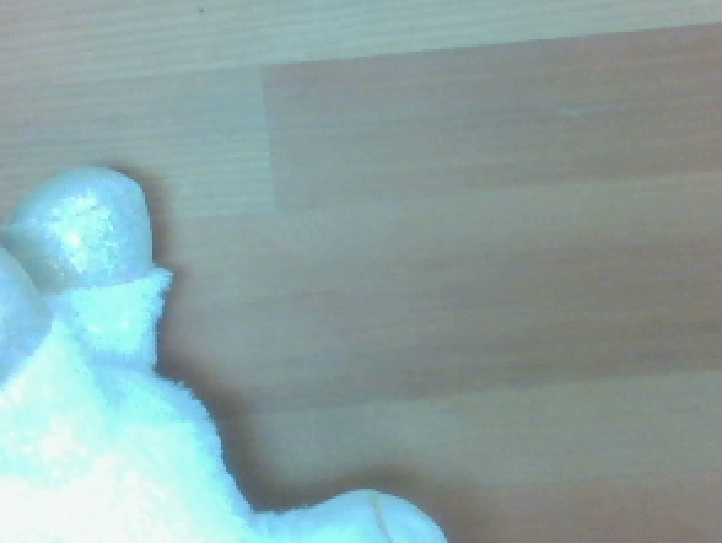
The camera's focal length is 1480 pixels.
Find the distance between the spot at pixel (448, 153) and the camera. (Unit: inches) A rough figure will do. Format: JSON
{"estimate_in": 18}
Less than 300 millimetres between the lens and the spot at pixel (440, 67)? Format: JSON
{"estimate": false}
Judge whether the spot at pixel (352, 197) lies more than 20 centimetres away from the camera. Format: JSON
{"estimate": true}
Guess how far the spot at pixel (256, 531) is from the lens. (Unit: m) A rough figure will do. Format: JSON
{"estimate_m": 0.42}
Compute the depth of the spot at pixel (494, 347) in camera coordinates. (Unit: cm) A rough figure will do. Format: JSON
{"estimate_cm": 47}
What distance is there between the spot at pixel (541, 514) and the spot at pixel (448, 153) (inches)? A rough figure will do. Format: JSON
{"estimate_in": 5}
